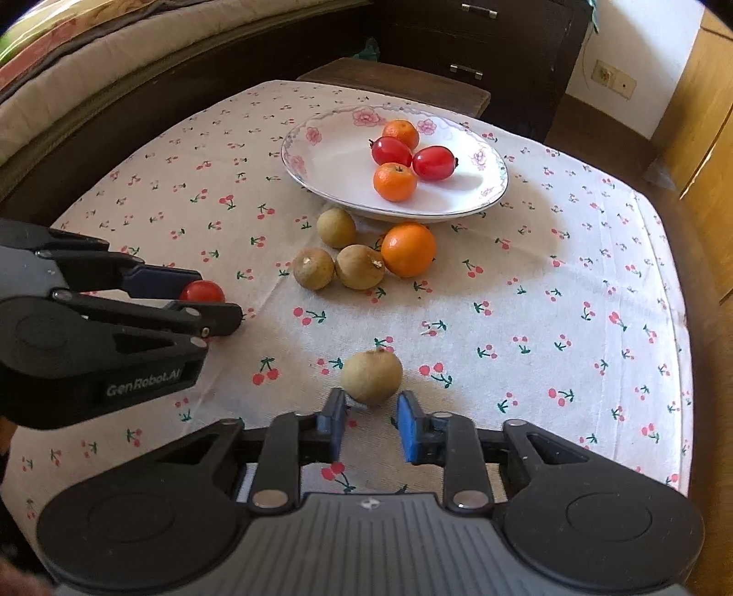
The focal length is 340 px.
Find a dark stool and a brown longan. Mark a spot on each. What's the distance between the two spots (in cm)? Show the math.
Dark stool: at (394, 83), depth ~ 41.9 cm
Brown longan: at (372, 376), depth ~ 14.0 cm
Gap in the image plane ~ 37.5 cm
Depth gap = 41.9 - 14.0 = 27.9 cm
Total distance = sqrt(gap in the image plane**2 + depth gap**2) = sqrt(37.5**2 + 27.9**2) = 46.7 cm
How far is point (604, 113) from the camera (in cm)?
87.0
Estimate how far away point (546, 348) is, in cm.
19.6
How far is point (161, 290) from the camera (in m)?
0.17
